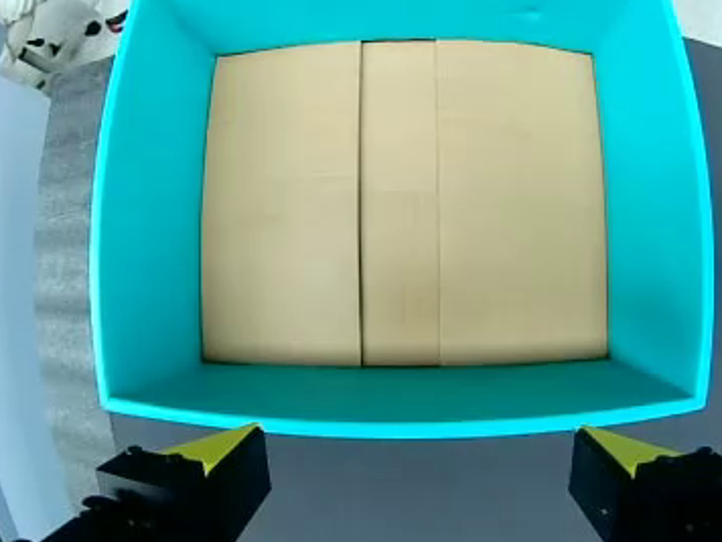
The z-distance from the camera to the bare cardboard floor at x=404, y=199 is 34.1 centimetres.
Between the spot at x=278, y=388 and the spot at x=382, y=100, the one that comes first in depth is the spot at x=278, y=388.
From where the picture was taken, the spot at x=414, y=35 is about 33.0 centimetres away.
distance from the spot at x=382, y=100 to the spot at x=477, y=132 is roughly 8.5 centimetres
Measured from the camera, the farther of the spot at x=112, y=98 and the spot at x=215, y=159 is the spot at x=215, y=159.
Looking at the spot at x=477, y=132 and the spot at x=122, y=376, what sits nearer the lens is the spot at x=122, y=376.
